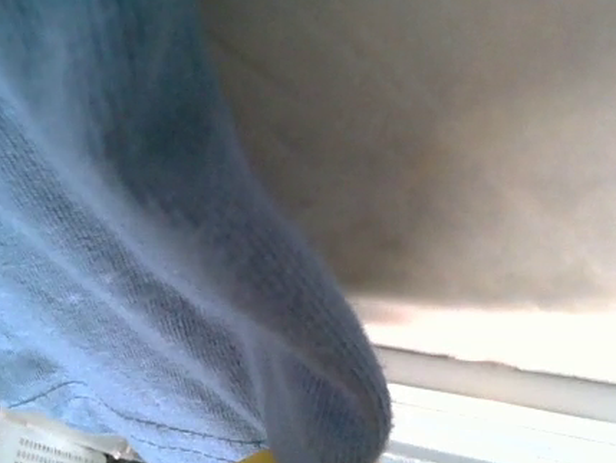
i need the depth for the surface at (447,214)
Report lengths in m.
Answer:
roughly 0.070 m
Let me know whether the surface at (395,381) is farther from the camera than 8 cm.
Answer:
yes
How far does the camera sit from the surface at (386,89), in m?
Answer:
roughly 0.055 m
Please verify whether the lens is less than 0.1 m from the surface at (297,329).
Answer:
yes
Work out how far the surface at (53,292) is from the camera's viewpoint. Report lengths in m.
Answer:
roughly 0.097 m
